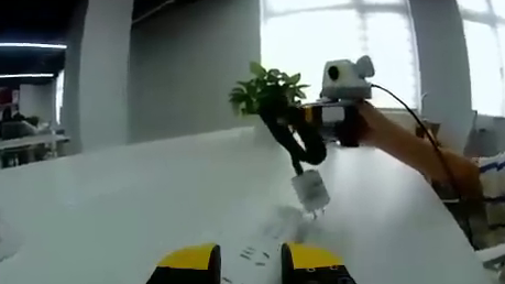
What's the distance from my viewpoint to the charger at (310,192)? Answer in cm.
Somewhere near 28.4cm.
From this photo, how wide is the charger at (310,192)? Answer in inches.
About 1.5in across.
